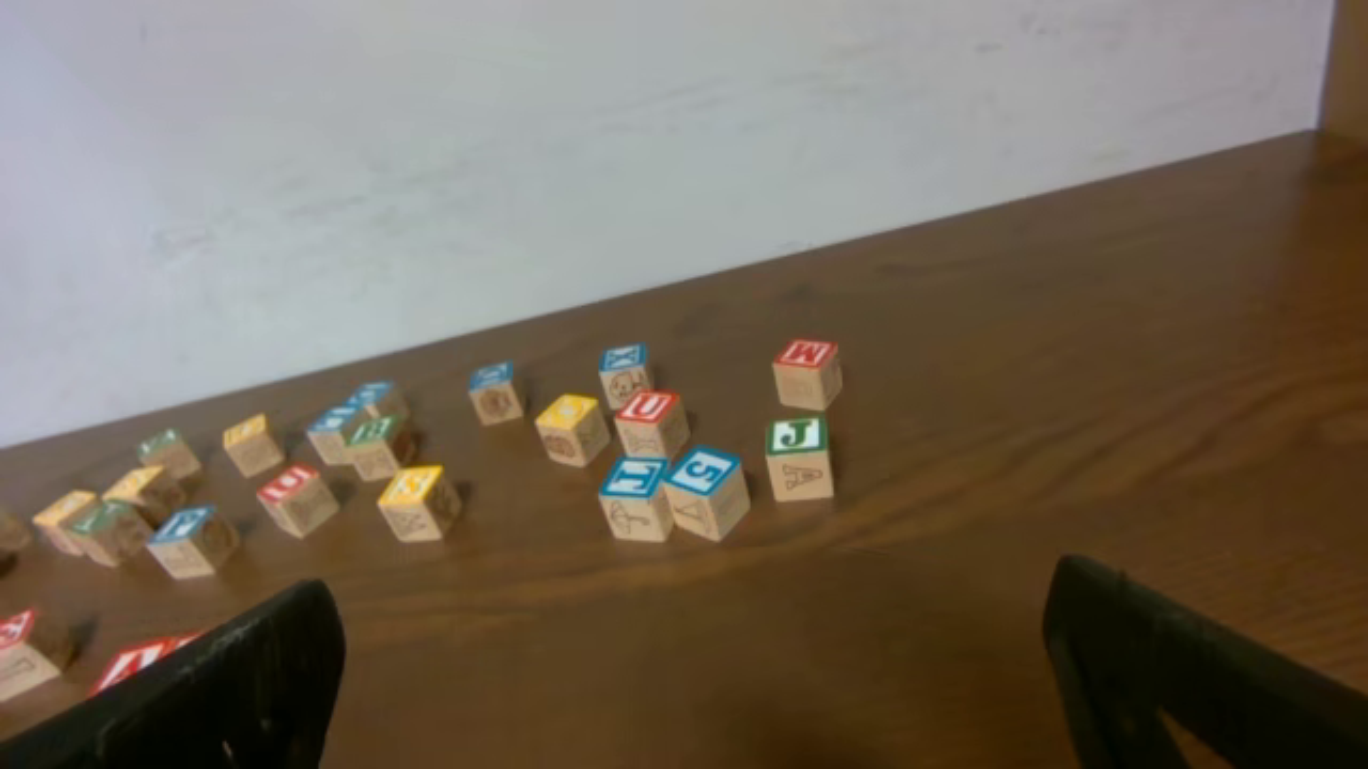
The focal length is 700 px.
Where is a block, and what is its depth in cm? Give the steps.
Location: (706, 481)
Edge pixels: (697, 449), (718, 539)
Size in pixels = √((718 - 697)² + (539 - 449)²) = 92 px
Physical size ≈ 4.6 cm
Depth = focal length · physical size / size in pixels = 700 · 4.6 / 92 = 35.0 cm
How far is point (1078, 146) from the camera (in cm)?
58.5
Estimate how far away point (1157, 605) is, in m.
0.07
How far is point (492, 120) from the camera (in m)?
0.55
